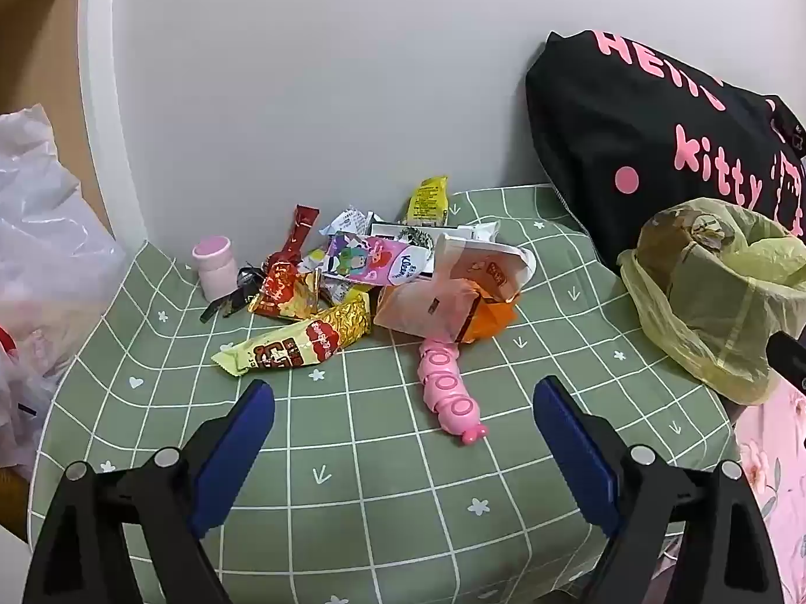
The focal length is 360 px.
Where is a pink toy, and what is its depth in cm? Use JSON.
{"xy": [446, 398], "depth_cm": 25.1}
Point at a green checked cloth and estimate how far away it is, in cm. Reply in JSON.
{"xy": [362, 508], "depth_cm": 20.1}
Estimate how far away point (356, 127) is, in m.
0.393
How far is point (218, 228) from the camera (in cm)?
41.6
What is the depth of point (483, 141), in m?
0.434
